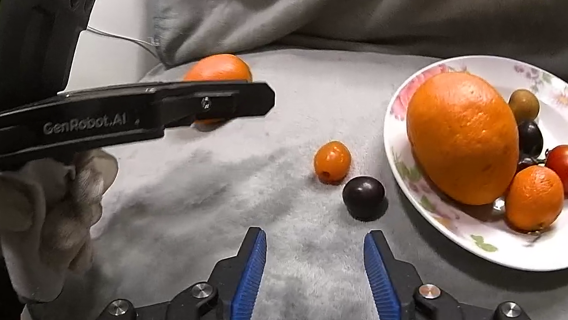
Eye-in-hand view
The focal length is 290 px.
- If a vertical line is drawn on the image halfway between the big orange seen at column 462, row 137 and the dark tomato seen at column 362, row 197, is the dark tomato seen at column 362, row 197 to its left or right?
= left
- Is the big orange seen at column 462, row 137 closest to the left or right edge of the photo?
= right
